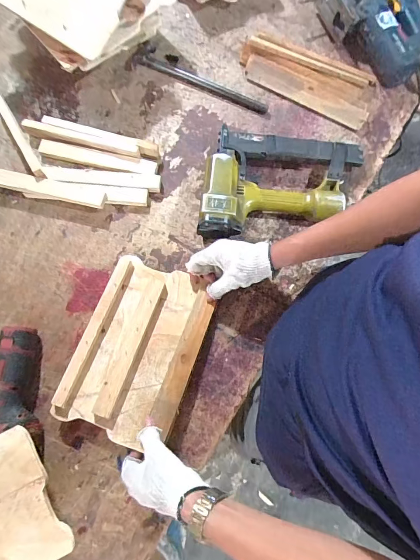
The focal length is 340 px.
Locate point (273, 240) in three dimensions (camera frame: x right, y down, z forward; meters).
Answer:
(0.116, -0.074, 0.633)

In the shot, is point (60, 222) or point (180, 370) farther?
point (60, 222)

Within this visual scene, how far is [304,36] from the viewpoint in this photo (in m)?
0.739

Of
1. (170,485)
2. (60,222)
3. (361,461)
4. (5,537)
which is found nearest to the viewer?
(361,461)

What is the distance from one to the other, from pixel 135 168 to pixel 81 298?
0.263m

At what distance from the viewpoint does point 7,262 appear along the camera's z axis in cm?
61.5

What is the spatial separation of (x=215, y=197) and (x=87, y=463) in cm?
46.9

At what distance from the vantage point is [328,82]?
2.233 feet

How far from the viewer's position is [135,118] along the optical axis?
0.690 metres

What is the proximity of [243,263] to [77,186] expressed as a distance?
1.133 ft

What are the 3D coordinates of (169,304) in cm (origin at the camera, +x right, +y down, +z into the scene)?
(-7.0, 4.2, 59.0)

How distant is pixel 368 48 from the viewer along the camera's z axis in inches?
26.87

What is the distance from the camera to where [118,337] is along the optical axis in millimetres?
556

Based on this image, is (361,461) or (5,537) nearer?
(361,461)

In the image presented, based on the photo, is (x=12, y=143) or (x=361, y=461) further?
(x=12, y=143)

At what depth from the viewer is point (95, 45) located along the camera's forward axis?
60.6 cm

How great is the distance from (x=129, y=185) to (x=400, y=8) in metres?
0.647

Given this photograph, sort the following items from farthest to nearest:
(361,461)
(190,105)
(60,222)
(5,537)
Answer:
(190,105) → (60,222) → (5,537) → (361,461)

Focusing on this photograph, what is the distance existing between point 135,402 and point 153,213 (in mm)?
334

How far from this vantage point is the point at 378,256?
1.280 feet

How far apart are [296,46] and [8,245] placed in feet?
2.264

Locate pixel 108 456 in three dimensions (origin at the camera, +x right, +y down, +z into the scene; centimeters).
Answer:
(-15.9, 27.7, 53.7)

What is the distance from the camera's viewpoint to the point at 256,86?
707mm
